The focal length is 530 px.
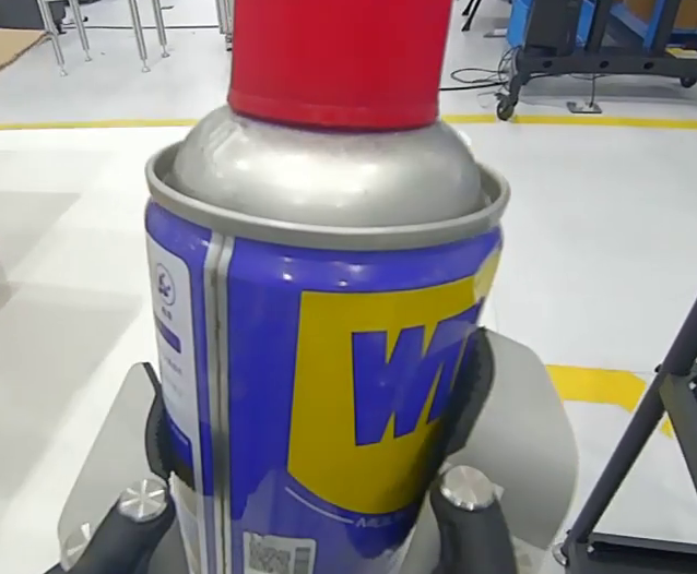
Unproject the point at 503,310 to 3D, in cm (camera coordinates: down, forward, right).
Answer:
(6.5, 134.4, 37.4)

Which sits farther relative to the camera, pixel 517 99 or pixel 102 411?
pixel 517 99

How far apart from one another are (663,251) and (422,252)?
1.699 metres

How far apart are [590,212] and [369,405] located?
179.8 cm

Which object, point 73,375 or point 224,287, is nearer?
point 224,287

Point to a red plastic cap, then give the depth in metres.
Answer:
(345, 10), 0.072 metres

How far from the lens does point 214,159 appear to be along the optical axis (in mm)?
77

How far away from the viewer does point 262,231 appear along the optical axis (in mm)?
71

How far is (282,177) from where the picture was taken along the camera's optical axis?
0.073 m

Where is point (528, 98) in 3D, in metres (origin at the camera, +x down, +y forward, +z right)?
(-0.810, 2.494, 0.769)

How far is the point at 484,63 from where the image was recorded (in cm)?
289.4

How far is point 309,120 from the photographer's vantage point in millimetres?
75

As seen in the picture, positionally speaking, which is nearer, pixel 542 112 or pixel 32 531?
pixel 32 531

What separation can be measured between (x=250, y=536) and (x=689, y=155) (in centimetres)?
233.4

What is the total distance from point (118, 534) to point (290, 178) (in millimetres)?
60

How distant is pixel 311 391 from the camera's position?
78 millimetres

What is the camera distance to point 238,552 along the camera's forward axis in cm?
9.5

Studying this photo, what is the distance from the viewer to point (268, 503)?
8.8 centimetres
